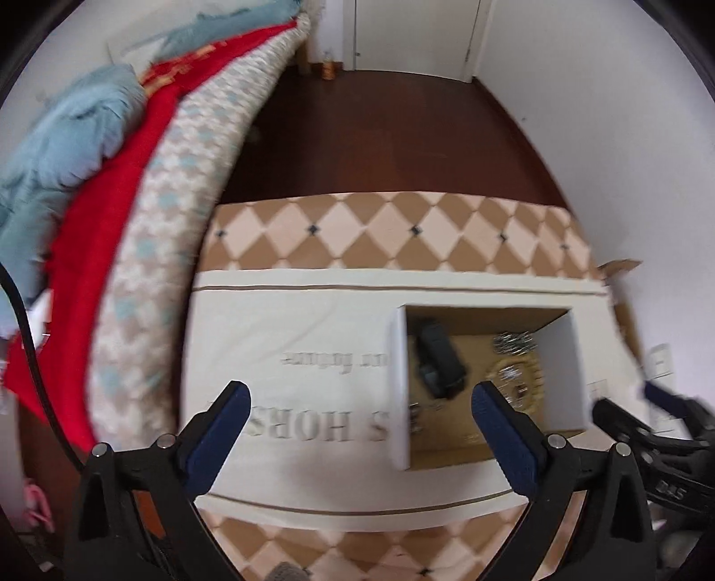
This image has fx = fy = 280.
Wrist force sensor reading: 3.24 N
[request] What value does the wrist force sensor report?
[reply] 3.24 N
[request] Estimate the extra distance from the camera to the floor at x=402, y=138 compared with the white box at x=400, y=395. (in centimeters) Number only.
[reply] 89.3
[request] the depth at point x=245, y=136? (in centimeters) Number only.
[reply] 49.2
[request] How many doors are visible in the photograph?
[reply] One
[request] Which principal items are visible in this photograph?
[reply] Bed, table, open box, door, gripper
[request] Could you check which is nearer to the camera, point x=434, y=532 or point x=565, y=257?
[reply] point x=434, y=532
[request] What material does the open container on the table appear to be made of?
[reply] Cardboard
